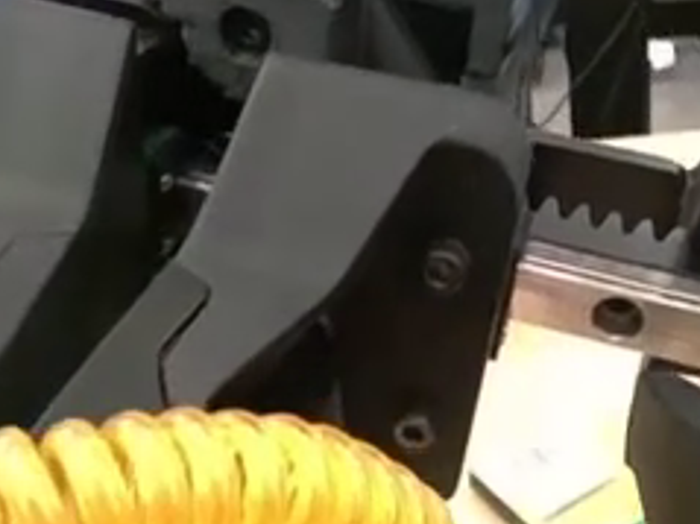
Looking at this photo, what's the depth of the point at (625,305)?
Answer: 0.115 m
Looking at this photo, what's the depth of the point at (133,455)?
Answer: 0.066 m
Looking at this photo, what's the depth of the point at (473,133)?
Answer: 0.088 m
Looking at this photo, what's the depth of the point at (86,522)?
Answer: 0.063 m
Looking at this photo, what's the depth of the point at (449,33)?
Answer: 0.119 m
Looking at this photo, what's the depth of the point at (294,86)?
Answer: 0.094 m
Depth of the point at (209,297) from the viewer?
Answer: 0.085 m
